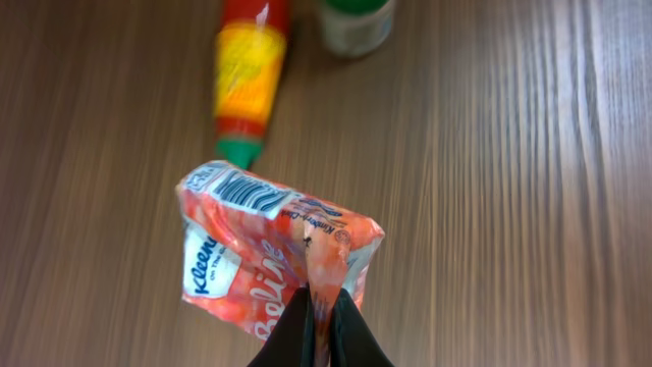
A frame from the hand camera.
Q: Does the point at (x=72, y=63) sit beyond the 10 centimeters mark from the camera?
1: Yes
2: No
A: 1
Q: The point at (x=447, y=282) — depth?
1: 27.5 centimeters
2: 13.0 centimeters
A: 1
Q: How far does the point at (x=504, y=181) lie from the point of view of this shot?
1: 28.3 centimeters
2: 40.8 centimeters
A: 1
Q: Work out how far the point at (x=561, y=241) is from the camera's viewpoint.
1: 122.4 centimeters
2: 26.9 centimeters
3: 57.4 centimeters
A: 2
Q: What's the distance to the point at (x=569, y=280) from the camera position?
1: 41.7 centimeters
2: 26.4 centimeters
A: 2
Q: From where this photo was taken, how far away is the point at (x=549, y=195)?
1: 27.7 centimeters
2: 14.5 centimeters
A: 1
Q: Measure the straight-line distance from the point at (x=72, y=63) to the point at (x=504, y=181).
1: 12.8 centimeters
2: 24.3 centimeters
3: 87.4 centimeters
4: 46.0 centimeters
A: 4
